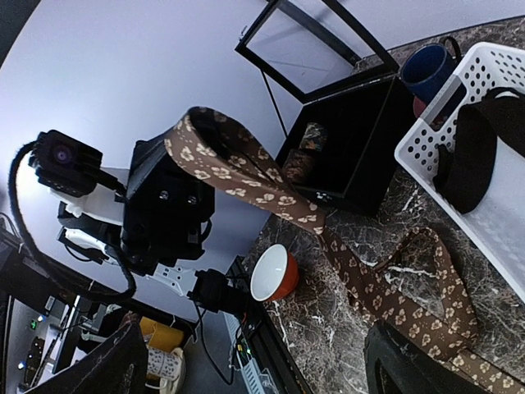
<question>how far to the blue cup from gripper tips in each direction
(1) right by 24 centimeters, down by 10 centimeters, forward by 29 centimeters (2) right by 24 centimeters, up by 10 centimeters, forward by 29 centimeters (3) left by 24 centimeters, down by 10 centimeters, forward by 29 centimeters (4) left by 24 centimeters, up by 10 centimeters, forward by 29 centimeters</question>
<answer>2</answer>
<question>How far the fingers are from the white basket near [498, 230]?
(1) 30 centimeters (2) 15 centimeters (3) 21 centimeters</question>
<answer>1</answer>
<question>distance left right from fingers to the black cloth near [463, 176]?
(1) left by 25 centimeters (2) right by 25 centimeters</question>
<answer>2</answer>
<question>Robot self-check: advance 30 centimeters in gripper direction; still short of the black cloth near [463, 176]?
(1) No (2) Yes</question>
<answer>1</answer>
